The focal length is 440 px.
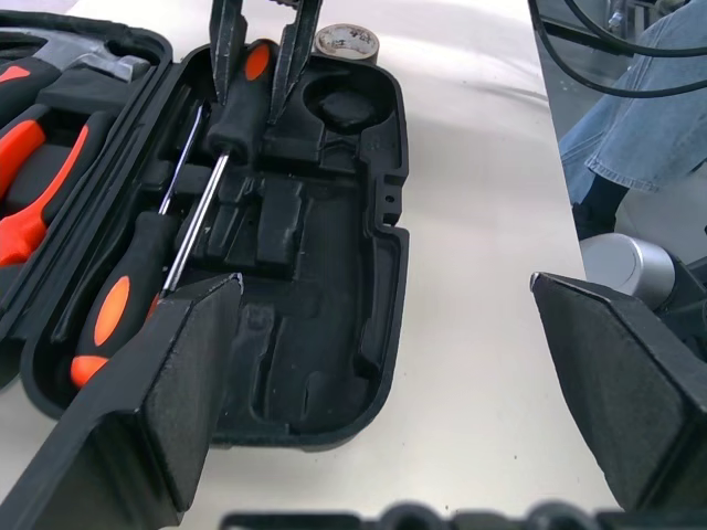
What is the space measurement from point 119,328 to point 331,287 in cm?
9.0

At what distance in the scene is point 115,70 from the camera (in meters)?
0.268

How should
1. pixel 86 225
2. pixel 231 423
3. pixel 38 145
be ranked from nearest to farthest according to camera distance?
pixel 231 423
pixel 86 225
pixel 38 145

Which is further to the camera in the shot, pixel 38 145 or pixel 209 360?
pixel 38 145

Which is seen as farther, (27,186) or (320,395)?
(27,186)

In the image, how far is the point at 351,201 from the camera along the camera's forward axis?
0.783ft

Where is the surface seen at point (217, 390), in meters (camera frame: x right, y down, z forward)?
(-0.027, 0.024, 0.085)

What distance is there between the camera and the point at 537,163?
28.8 cm

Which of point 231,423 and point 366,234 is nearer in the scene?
point 231,423

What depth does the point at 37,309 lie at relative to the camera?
0.170 meters

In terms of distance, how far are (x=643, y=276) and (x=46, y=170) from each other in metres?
0.437

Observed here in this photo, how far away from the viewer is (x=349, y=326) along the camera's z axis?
0.194 meters

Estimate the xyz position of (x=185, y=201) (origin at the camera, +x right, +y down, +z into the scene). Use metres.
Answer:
(-0.085, -0.034, 0.218)

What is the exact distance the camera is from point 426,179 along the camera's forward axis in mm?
267

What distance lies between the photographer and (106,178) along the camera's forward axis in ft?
0.695

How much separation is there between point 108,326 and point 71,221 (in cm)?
5.7

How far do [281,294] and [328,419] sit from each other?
62 mm

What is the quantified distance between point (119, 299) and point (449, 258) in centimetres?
15.8

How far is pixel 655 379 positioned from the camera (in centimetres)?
6.3

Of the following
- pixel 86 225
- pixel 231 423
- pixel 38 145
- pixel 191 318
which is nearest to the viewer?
pixel 191 318

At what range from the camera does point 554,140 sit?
30.6cm

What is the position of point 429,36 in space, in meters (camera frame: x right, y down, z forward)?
(0.062, -0.194, 0.361)

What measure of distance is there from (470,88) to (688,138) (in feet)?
2.403
